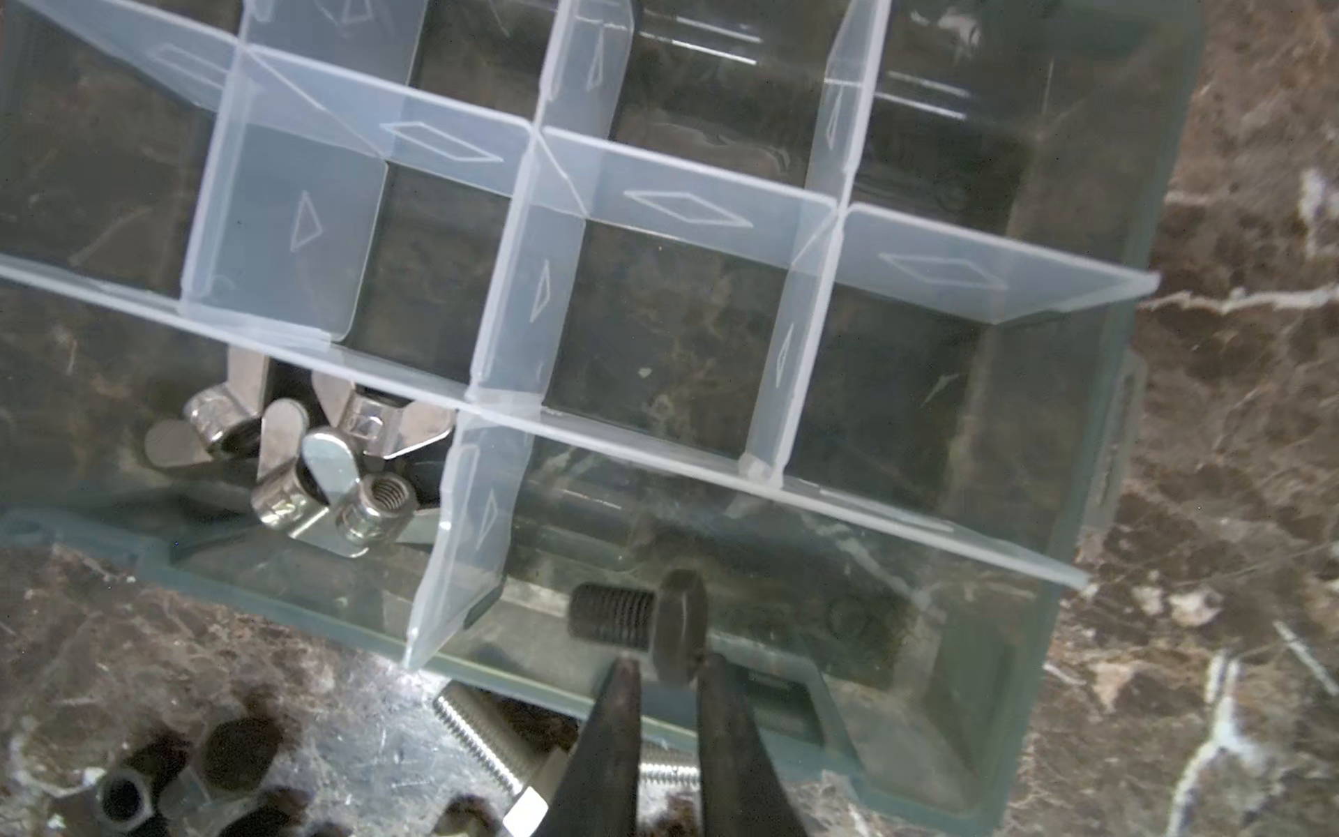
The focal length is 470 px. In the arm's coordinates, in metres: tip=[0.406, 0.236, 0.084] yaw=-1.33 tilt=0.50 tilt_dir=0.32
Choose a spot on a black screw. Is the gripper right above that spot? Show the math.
Black screw: pixel (676, 635)
Spot straight below the gripper: (671, 660)
Gap right in the image ≈ 0.000 m
Gap up in the image ≈ 0.006 m
Image right, in the arm's axes = (cos(yaw), sin(yaw)) = (cos(-1.33), sin(-1.33)) = (0.238, -0.971)
Image up, in the arm's axes = (-sin(yaw), cos(yaw)) = (0.971, 0.238)
Move = gap right × image right + gap up × image up = 0.000 × (0.238, -0.971) + 0.006 × (0.971, 0.238) = (0.006, 0.001) m
Target = tip + move = (0.406, 0.236) + (0.006, 0.001) = (0.412, 0.237) m
Length of the move = √(0.006² + 0.001²) = 0.006 m
Lined up (within 0.02 m)? 0.006 < 0.02, so yes
